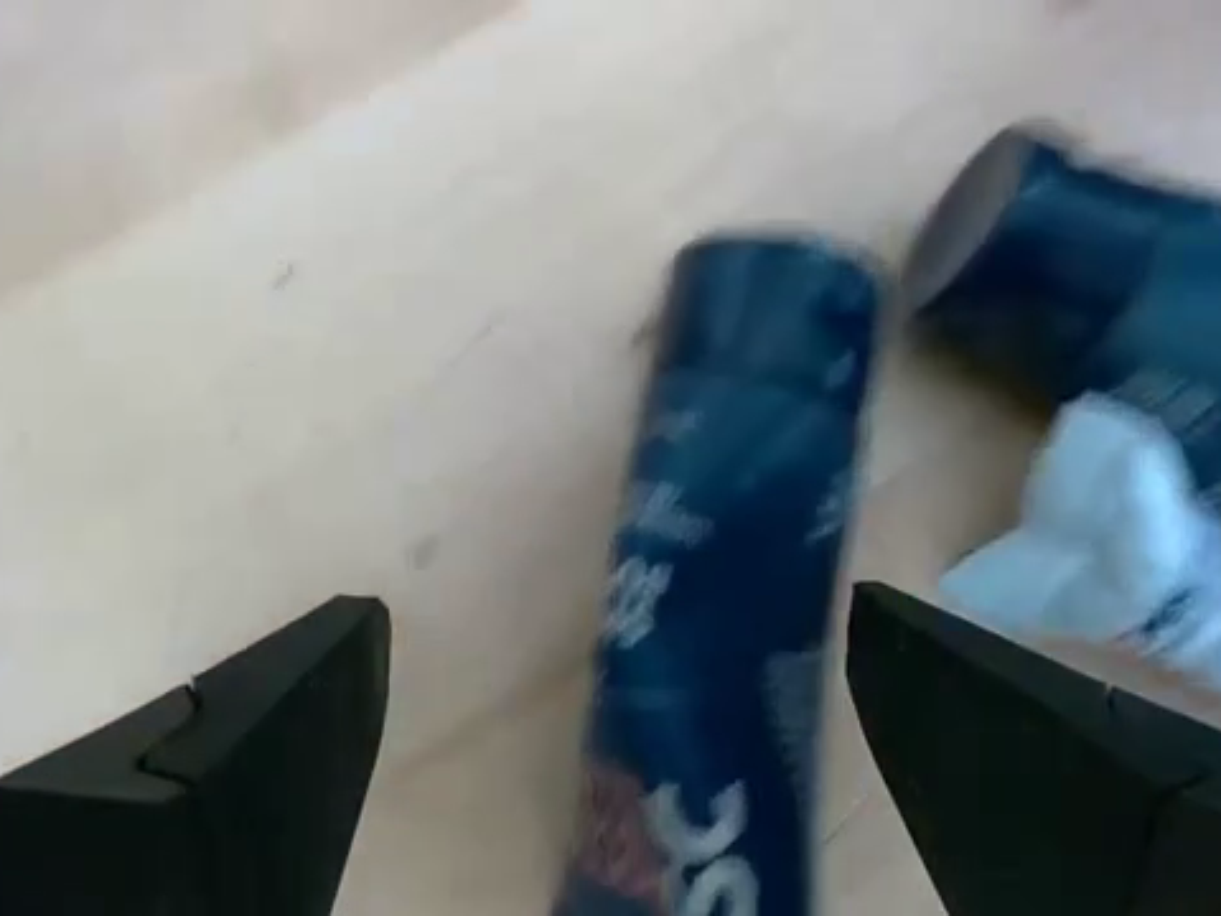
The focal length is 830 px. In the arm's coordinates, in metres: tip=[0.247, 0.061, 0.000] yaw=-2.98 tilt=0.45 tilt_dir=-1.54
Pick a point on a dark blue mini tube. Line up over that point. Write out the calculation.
Dark blue mini tube: at (721, 561)
Where the gripper would land: (613, 610)
Gap right in the image: about 0.014 m
Gap up in the image: about 0.007 m
Image right, in the arm's axes = (cos(yaw), sin(yaw)) = (cos(-2.98), sin(-2.98)) = (-0.987, -0.161)
Image up, in the arm's axes = (-sin(yaw), cos(yaw)) = (0.161, -0.987)
Move = gap right * image right + gap up * image up = 0.014 * (-0.987, -0.161) + 0.007 * (0.161, -0.987) = (-0.013, -0.009) m
Goal = tip + move = (0.247, 0.061) + (-0.013, -0.009) = (0.234, 0.052) m
Distance to move = sqrt((-0.013)^2 + (-0.009)^2) = 0.016 m
Lined up before moving (within 0.02 m)? 0.016 < 0.02, so yes
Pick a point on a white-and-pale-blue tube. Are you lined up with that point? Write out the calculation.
White-and-pale-blue tube: at (1143, 550)
Where the gripper would land: (613, 610)
Gap right in the image: about 0.077 m
Gap up in the image: about 0.008 m
Image right, in the arm's axes = (cos(yaw), sin(yaw)) = (cos(-2.98), sin(-2.98)) = (-0.987, -0.161)
Image up, in the arm's axes = (-sin(yaw), cos(yaw)) = (0.161, -0.987)
Move = gap right * image right + gap up * image up = 0.077 * (-0.987, -0.161) + 0.008 * (0.161, -0.987) = (-0.075, -0.020) m
Goal = tip + move = (0.247, 0.061) + (-0.075, -0.020) = (0.172, 0.041) m
Distance to move = sqrt((-0.075)^2 + (-0.020)^2) = 0.078 m
Lined up (within 0.02 m)? 0.078 >= 0.02, so no
